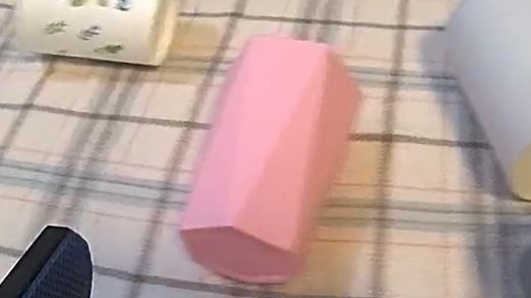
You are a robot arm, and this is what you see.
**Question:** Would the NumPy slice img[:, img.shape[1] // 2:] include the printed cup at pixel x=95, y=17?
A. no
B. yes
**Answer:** A

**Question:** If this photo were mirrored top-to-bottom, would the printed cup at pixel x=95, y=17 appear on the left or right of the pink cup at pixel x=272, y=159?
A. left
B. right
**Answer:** A

